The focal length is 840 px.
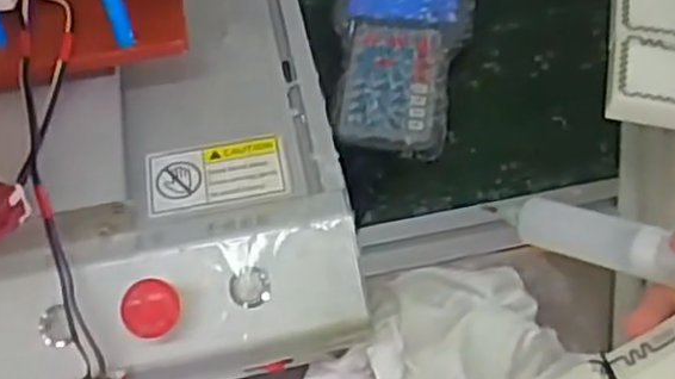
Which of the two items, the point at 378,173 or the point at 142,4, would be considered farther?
the point at 378,173

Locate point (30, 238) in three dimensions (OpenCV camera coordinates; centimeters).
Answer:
(-16.1, 2.5, 44.7)

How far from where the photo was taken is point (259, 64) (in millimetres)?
505

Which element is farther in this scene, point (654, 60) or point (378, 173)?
point (378, 173)

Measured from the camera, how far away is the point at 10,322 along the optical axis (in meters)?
0.439

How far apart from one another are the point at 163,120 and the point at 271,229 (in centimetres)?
9.8

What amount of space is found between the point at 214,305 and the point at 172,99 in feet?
0.426

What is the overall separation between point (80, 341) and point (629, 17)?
1.158ft

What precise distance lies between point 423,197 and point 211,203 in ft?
0.651

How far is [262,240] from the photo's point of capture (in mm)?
449

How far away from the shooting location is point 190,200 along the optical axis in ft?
1.507

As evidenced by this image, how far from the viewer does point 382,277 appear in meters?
0.549

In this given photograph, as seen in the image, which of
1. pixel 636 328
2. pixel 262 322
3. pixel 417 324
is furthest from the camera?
pixel 417 324

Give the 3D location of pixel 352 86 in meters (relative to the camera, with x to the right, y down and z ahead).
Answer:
(0.011, -0.078, 0.631)

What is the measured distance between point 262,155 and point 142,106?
8.1 centimetres

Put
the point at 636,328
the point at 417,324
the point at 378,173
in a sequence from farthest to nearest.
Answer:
1. the point at 378,173
2. the point at 417,324
3. the point at 636,328

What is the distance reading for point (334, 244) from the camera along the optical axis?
1.467 ft

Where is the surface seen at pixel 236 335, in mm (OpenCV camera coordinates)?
(-52, 74, 439)

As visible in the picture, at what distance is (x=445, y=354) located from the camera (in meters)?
0.480

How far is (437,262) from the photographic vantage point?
0.570 metres

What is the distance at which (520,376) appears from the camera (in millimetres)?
487

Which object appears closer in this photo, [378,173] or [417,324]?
[417,324]

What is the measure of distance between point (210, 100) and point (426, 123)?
18.2cm
